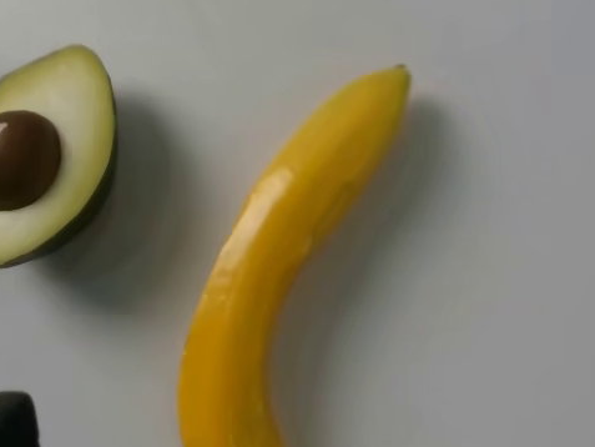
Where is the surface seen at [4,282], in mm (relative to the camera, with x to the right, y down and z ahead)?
(-121, 24, 319)

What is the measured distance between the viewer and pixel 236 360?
0.284 m

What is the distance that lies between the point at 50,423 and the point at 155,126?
0.425 feet

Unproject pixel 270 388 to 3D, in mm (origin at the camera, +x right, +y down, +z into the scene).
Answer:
(-11, 68, 312)

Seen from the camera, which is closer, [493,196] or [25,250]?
[25,250]

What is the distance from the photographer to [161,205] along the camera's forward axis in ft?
1.061

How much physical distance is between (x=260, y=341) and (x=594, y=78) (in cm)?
18.9

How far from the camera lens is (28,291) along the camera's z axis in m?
0.318

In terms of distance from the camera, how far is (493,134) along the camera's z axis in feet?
1.090

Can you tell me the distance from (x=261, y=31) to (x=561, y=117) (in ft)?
0.453

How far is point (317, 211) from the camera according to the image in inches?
11.87

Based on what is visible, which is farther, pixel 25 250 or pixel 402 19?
pixel 402 19

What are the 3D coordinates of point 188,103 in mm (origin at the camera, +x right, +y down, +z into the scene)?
(-47, -52, 331)

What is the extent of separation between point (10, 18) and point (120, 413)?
17.6cm

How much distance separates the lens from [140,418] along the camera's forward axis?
314 mm

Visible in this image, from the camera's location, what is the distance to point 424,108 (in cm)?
33.3

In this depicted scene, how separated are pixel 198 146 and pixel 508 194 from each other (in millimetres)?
135

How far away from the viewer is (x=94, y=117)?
0.952 ft

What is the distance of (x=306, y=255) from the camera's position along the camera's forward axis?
309 millimetres

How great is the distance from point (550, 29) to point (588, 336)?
0.449 ft

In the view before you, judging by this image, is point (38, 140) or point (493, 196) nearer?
point (38, 140)
